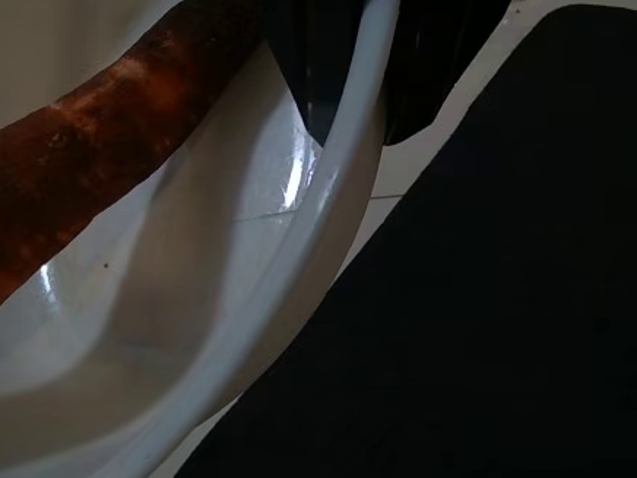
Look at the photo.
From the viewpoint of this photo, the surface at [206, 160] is thirteen centimetres away.
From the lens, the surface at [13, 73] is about sixteen centimetres away.
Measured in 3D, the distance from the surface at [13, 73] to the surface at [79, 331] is eight centimetres.
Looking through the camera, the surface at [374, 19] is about seven centimetres away.
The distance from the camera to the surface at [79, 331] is fifteen centimetres.
